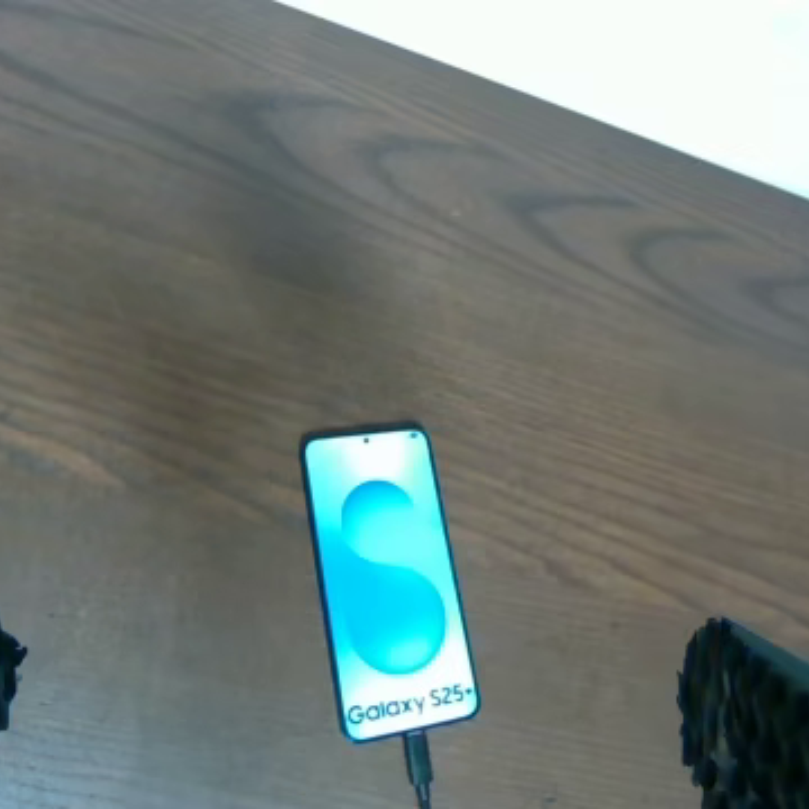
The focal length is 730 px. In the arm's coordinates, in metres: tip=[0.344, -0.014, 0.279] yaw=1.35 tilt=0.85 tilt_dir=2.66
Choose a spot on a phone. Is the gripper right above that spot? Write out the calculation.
Phone: pixel (403, 673)
Going straight down, the gripper lands at: (173, 672)
Error right in the picture ≈ 0.115 m
Error up in the picture ≈ 0.001 m
Picture right, in the arm's axes = (cos(yaw), sin(yaw)) = (cos(1.35), sin(1.35)) = (0.219, 0.976)
Picture up, in the arm's axes = (-sin(yaw), cos(yaw)) = (-0.976, 0.219)
Move = error right × picture right + error up × picture up = 0.115 × (0.219, 0.976) + 0.001 × (-0.976, 0.219) = (0.024, 0.112) m
New position = tip + move = (0.344, -0.014) + (0.024, 0.112) = (0.368, 0.098) m
Length of the move = √(0.024² + 0.112²) = 0.115 m
Lined up (within 0.02 m)? 0.115 ≥ 0.02, so no
